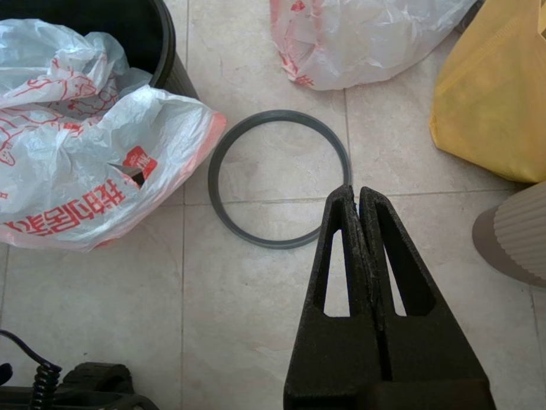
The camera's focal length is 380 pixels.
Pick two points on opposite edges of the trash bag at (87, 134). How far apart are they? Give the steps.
Physical size ~ 28.4 cm
Edges: (87, 35), (87, 250)
Size in the image = 250 - 35 = 215 px
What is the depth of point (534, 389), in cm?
62.0
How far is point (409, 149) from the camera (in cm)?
68.7
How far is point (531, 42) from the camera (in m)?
0.421
